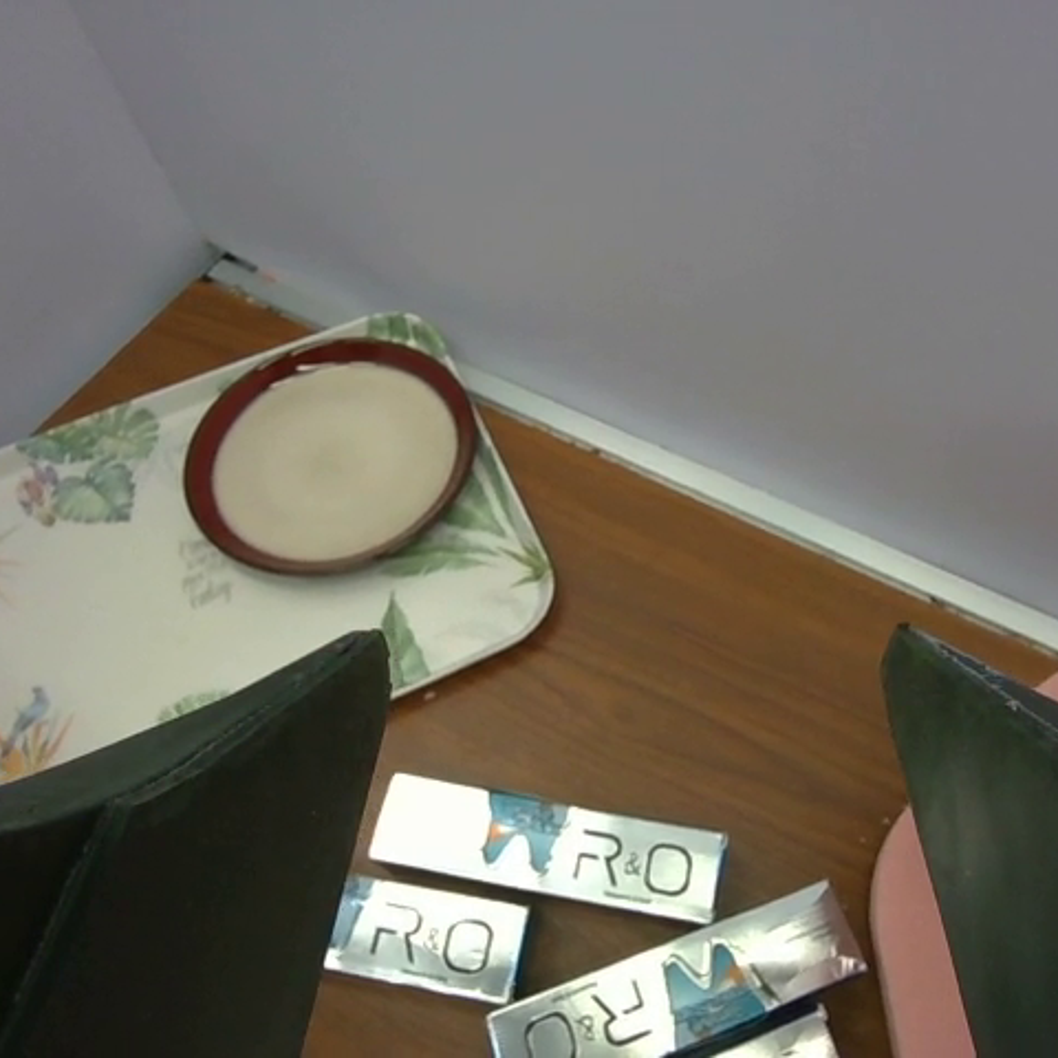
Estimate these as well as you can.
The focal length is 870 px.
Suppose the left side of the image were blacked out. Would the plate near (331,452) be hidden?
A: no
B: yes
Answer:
B: yes
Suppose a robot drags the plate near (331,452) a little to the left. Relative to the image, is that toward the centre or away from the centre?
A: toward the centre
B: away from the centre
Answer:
B: away from the centre
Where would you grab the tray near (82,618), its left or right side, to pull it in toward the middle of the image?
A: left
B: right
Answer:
B: right
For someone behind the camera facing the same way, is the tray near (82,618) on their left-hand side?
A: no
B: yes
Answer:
B: yes
